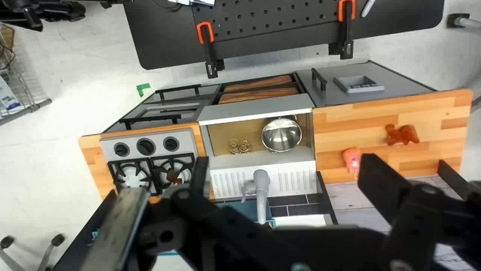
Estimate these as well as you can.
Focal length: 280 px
[INFO] nearer to lens (the orange-brown bear located at 403,136 / the shiny silver pot located at 282,136): the orange-brown bear
[INFO] the shiny silver pot located at 282,136_width: 12.5 centimeters
[INFO] measured depth of the pink-orange bear located at 352,159: 77.9 centimeters
